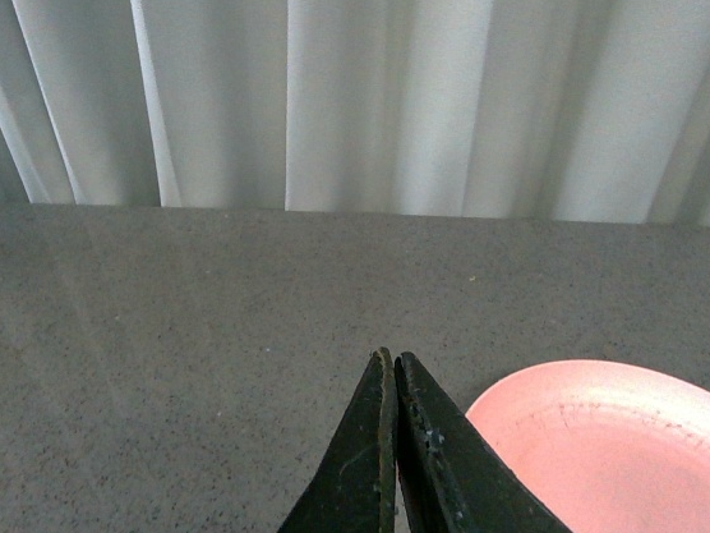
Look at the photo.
> depth of the point at <264, 111>
Give it in inches. Round it. Write numbers in words.
twenty-two inches
> Give the depth of the plate located at <626, 453> relative to the camera. Give it in inches. Round it. Write numbers in words.
thirteen inches
> i need the depth for the point at <263, 272>
Give it in inches. Round it. Write numbers in words.
twenty inches
> Give me the range from the camera to the point at <630, 261>. Give it in inches. Round it. Write numbers in words.
twenty-one inches
